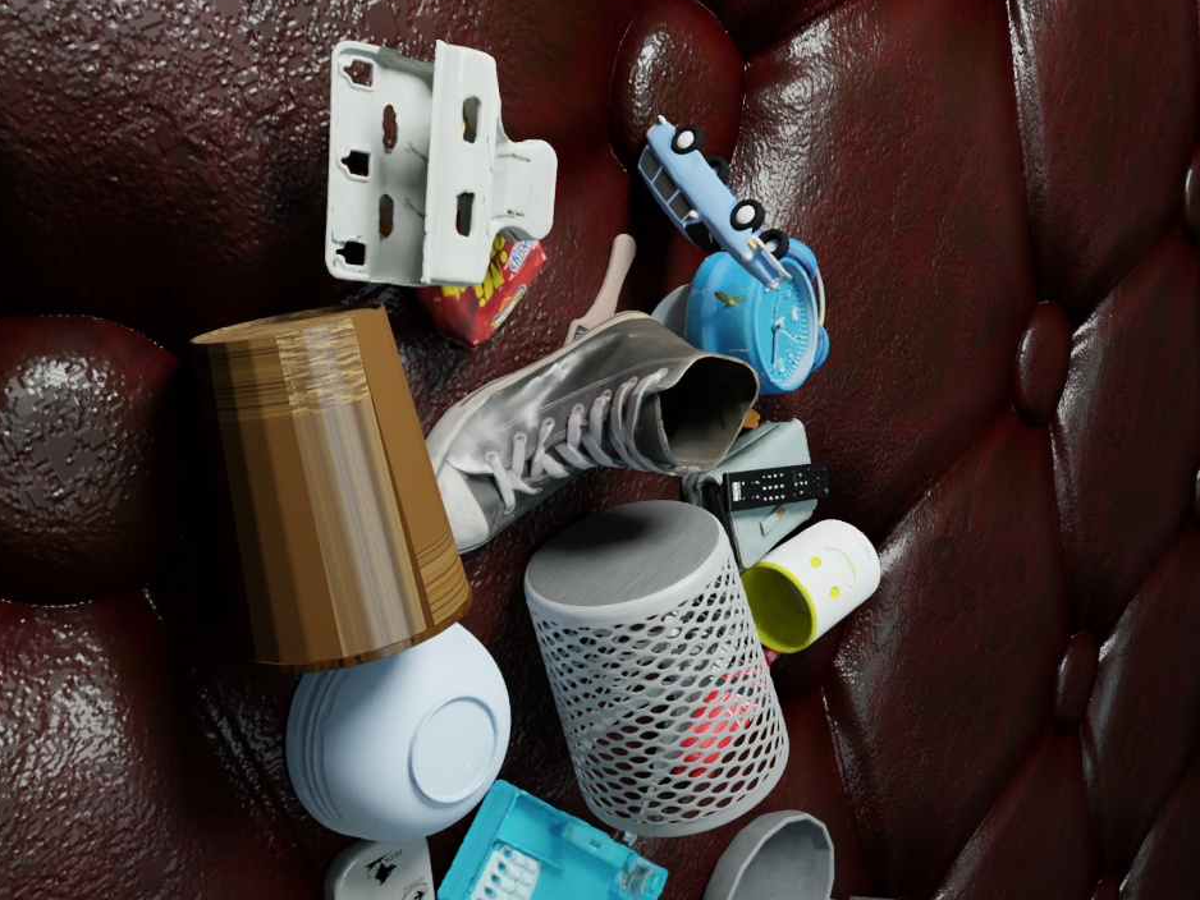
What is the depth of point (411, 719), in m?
0.69
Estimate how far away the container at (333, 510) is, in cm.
62.8
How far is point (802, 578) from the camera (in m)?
0.97
